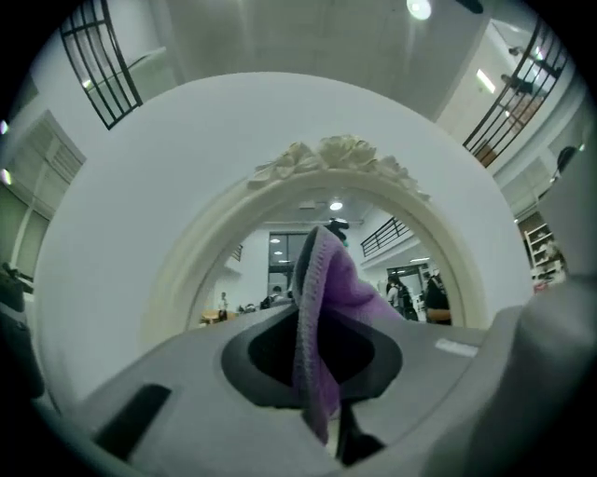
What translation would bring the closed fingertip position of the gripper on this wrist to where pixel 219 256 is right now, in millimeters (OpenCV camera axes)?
(-113, -28, 55)

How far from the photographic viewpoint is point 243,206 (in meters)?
0.166

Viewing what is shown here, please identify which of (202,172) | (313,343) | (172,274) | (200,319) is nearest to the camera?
(313,343)

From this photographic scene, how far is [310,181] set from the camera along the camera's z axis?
201 millimetres

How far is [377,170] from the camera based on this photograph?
0.203m

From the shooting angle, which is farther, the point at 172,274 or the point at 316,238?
the point at 172,274

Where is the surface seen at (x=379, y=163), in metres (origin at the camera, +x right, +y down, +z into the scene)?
(0.129, -0.123, 0.202)

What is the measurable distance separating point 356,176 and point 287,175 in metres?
0.111

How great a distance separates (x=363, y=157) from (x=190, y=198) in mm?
268

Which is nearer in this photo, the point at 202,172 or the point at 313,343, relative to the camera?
the point at 313,343

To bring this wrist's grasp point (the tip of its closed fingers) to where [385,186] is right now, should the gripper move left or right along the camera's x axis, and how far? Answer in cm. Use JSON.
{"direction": "right", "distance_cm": 13.3}

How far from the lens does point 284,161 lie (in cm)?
18.5

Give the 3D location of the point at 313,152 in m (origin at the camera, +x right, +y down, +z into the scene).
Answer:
(0.018, -0.129, 0.194)

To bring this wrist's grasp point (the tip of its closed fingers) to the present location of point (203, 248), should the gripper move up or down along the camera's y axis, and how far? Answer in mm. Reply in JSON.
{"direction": "up", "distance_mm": 41}

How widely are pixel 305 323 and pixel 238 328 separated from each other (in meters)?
0.040

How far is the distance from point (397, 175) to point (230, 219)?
266 millimetres

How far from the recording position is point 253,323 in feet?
0.241

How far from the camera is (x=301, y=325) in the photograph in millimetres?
79

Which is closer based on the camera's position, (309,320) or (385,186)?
(309,320)

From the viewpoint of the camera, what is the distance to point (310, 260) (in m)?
0.092

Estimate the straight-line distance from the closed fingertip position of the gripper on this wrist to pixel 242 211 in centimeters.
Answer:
13.2

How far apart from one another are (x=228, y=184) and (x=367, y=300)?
210 mm

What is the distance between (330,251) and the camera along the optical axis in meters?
0.097

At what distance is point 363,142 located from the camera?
19.8 centimetres

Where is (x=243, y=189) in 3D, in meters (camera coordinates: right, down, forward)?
(-0.075, -0.062, 0.170)

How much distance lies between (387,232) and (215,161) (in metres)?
5.882

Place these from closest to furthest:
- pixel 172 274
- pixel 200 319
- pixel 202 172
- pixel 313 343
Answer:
pixel 313 343 → pixel 172 274 → pixel 200 319 → pixel 202 172
